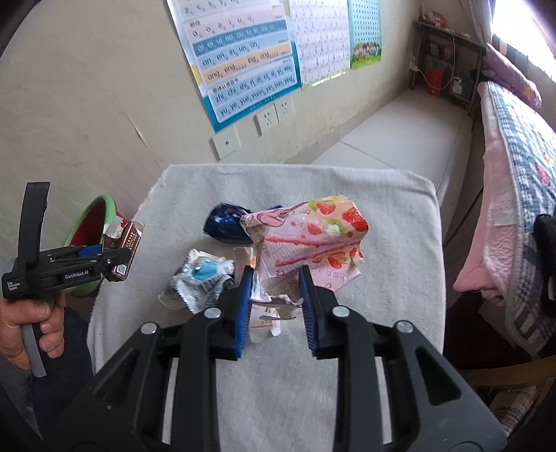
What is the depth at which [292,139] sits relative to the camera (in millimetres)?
845

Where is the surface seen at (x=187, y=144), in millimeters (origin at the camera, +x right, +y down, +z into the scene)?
(-253, -209, 543)

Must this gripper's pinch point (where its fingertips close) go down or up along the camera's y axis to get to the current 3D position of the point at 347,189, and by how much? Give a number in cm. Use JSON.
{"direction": "up", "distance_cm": 8.0}

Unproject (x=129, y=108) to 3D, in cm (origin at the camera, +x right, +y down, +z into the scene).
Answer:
(-34.8, -25.9, 36.7)

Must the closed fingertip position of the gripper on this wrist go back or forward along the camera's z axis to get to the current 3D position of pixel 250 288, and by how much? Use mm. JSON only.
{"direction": "back", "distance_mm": 27}

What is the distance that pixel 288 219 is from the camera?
13.1 cm

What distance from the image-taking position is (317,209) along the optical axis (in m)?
0.141

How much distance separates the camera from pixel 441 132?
1.038 m

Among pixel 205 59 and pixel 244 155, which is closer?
pixel 205 59

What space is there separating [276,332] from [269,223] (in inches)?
5.02

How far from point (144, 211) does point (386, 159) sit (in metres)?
1.055

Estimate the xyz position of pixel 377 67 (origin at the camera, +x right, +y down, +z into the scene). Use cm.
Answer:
(62.5, -92.5, 96.6)

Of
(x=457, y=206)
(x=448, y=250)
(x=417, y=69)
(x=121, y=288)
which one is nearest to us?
(x=121, y=288)

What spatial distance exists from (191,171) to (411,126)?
53.52 inches

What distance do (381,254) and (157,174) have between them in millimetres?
570

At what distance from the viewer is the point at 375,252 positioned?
0.250 metres

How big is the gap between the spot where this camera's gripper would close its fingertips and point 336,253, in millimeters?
40

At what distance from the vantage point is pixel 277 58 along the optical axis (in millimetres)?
559

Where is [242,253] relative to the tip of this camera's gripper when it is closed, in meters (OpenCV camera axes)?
(-0.039, 0.002, 0.101)

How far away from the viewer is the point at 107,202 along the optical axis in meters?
0.339

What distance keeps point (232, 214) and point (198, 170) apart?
19.1 cm

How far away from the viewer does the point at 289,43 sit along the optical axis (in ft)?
1.786

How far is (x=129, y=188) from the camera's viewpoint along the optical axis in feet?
1.569

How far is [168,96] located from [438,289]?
656 millimetres

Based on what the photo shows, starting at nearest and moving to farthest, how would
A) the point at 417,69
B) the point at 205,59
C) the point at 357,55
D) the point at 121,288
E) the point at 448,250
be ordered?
the point at 121,288
the point at 205,59
the point at 448,250
the point at 357,55
the point at 417,69

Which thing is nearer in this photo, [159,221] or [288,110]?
[159,221]

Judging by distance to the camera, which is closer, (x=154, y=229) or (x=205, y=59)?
(x=154, y=229)
